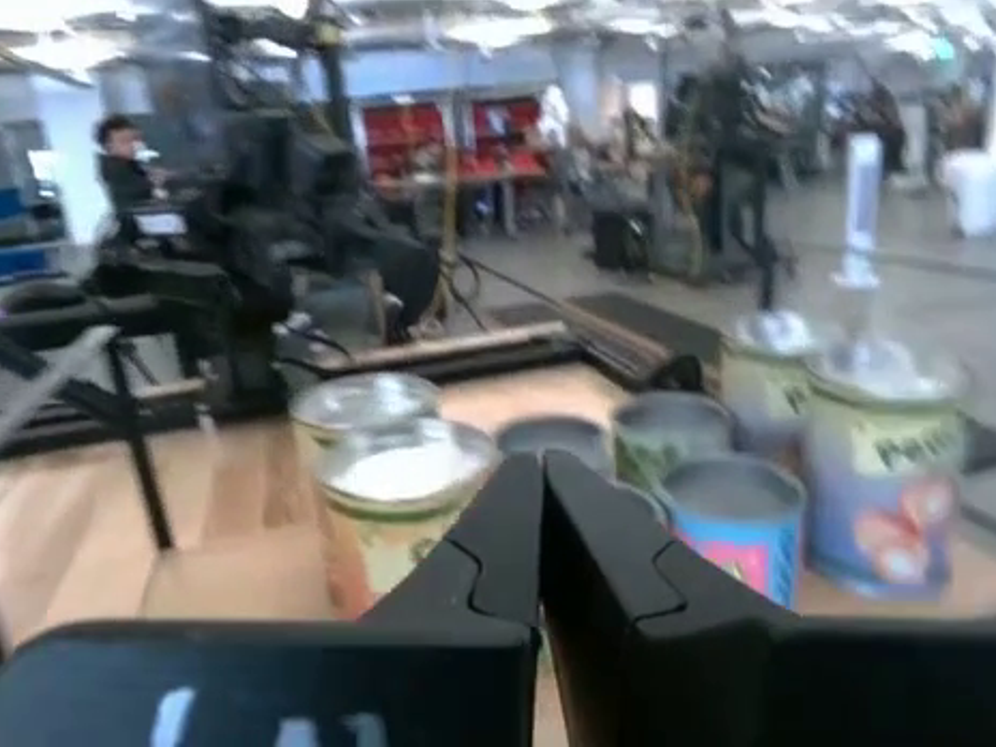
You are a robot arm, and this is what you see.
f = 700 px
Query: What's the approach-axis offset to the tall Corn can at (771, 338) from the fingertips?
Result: ~261 millimeters
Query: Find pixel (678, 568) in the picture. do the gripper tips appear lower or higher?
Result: higher
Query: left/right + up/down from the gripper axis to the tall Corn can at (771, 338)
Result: 154 millimeters right; 61 millimeters down
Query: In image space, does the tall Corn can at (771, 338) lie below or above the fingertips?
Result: above
